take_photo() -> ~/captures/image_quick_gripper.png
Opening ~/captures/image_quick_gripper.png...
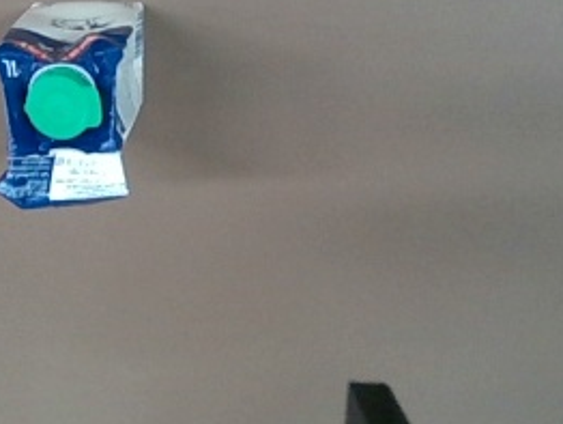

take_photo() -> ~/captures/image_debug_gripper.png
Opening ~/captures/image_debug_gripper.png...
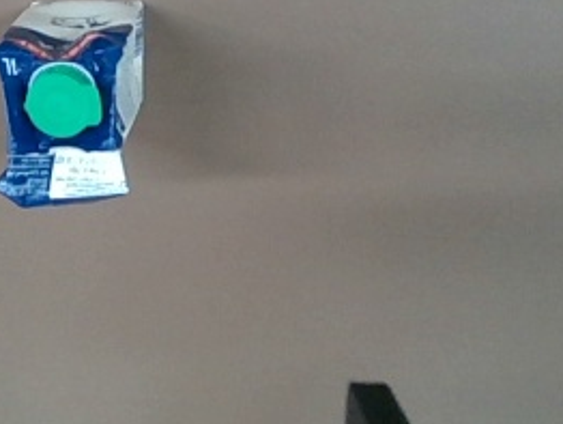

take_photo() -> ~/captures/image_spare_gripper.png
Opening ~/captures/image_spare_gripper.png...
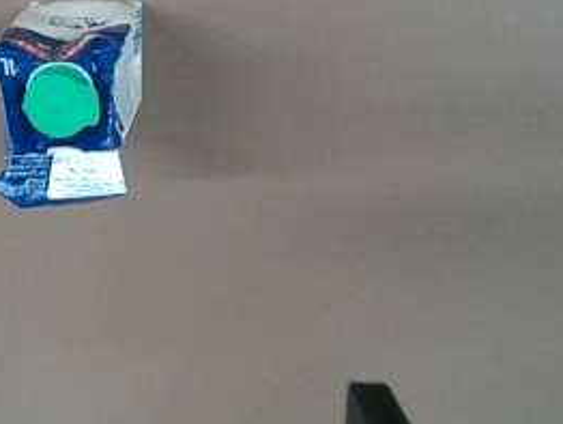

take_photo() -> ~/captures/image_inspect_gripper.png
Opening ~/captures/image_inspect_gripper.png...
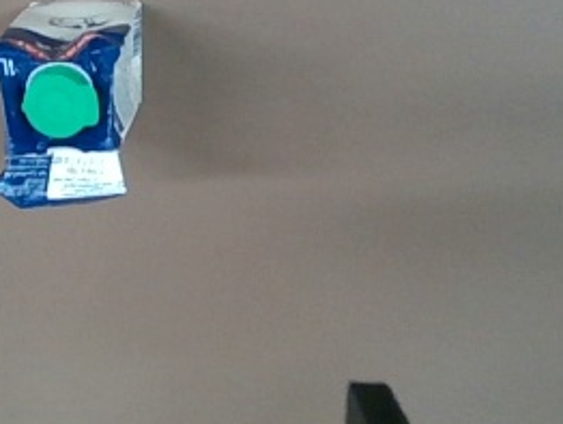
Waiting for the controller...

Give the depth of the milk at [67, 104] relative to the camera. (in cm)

Around 35.9 cm.

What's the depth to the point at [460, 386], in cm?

Around 67.0 cm.

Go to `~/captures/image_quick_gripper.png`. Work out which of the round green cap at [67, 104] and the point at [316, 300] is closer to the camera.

The round green cap at [67, 104].

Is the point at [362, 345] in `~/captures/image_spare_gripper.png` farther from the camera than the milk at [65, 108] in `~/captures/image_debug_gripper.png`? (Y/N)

Y.

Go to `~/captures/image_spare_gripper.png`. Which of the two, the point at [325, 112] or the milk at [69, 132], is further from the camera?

The point at [325, 112].

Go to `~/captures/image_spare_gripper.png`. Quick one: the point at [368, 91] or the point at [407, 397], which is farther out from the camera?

The point at [407, 397].

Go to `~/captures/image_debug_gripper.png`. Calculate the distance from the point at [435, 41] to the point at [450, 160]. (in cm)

Around 8.5 cm.

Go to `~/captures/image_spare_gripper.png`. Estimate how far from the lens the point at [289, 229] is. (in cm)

Around 60.6 cm.

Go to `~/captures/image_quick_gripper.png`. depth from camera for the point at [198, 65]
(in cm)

Around 55.7 cm.

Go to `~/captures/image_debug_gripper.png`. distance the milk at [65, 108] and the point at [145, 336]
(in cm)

Around 29.5 cm.

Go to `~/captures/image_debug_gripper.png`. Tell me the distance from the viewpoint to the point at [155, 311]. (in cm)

Around 61.5 cm.

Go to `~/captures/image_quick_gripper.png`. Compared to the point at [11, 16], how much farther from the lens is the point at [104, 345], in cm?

Around 9.3 cm.

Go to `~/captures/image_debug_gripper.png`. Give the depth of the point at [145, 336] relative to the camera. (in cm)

Around 62.1 cm.

